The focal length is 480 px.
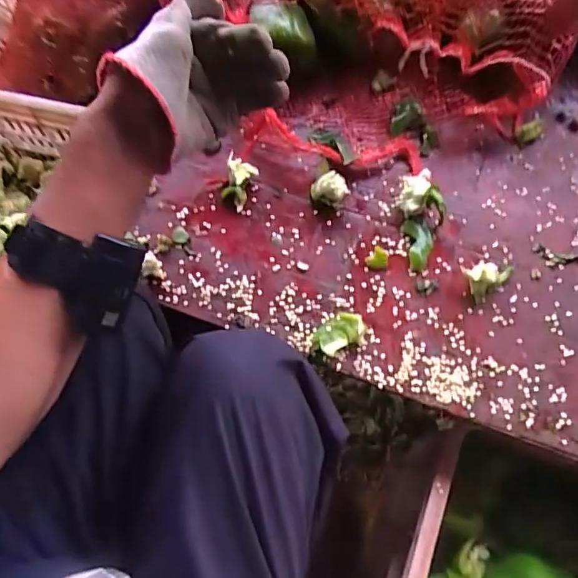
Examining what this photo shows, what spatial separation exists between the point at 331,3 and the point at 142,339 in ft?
1.35

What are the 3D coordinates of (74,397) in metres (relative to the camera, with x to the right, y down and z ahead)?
(-0.161, 0.081, 0.359)

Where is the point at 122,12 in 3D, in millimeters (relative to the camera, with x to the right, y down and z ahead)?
(-256, -424, 731)

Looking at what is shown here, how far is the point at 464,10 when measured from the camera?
47.7 cm

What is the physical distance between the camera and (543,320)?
17.85 inches

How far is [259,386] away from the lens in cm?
36.4

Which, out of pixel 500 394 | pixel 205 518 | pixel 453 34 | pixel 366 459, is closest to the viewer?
pixel 205 518

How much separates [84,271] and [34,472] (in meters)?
0.16

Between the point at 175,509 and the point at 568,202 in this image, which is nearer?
the point at 175,509

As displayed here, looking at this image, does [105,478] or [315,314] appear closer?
[105,478]

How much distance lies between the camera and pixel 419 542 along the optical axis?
1.473 feet

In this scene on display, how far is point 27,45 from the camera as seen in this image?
76.2 centimetres

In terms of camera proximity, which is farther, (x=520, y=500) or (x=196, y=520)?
(x=520, y=500)

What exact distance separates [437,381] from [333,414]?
107 mm

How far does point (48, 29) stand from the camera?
0.74 meters

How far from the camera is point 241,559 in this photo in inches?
13.60

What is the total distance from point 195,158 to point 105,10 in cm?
38.4

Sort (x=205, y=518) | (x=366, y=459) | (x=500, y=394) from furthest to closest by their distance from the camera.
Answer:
(x=366, y=459), (x=500, y=394), (x=205, y=518)

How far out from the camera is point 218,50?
36.7 cm

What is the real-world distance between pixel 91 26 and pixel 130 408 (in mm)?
624

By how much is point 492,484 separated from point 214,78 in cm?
46.7

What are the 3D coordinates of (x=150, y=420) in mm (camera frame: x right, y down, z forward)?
(-115, 110, 398)

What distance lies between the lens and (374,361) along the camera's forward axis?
448mm
